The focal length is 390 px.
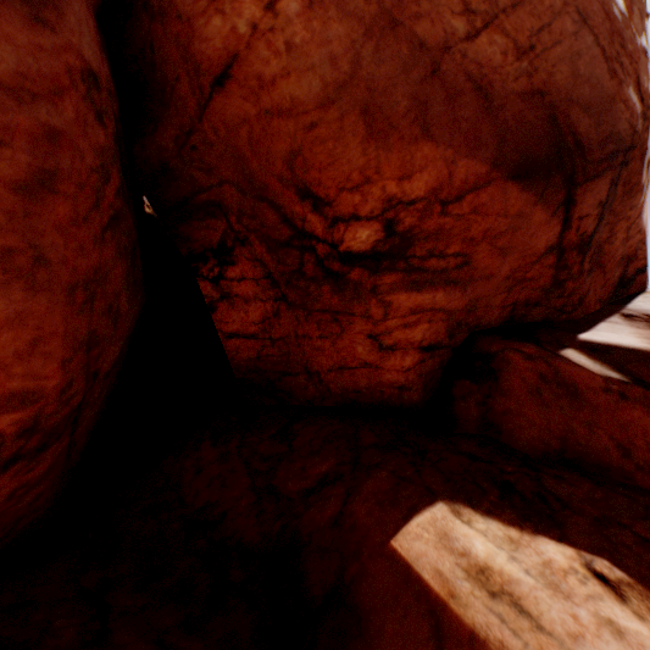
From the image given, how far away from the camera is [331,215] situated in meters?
5.56

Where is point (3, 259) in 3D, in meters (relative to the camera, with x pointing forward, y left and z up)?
(2.95, 2.48, 0.51)

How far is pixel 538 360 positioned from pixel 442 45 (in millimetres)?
4846

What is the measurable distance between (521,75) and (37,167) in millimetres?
6099

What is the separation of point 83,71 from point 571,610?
22.4 feet

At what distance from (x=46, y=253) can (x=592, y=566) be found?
6337 millimetres

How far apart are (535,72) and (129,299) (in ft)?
21.3

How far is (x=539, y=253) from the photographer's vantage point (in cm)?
659

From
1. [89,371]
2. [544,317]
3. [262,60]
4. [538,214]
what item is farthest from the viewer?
[544,317]

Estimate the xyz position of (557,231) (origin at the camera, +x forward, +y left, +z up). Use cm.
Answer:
(647, -386, 157)

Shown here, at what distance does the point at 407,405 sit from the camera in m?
7.25

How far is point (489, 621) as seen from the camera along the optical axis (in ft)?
12.8

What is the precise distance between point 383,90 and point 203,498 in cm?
616

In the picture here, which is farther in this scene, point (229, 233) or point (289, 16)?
point (229, 233)

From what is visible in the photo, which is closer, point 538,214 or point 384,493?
point 384,493

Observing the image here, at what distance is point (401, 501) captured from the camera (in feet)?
16.4

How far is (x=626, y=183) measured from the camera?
680 centimetres

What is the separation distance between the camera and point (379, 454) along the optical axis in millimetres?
5941

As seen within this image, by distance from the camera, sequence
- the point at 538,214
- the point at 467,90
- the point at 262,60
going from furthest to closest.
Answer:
the point at 538,214 > the point at 467,90 > the point at 262,60

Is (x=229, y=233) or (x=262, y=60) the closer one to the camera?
(x=262, y=60)

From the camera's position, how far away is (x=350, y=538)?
469cm

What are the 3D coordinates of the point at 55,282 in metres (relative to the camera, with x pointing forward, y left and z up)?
(3.33, 2.33, 0.38)

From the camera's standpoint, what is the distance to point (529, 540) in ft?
15.3
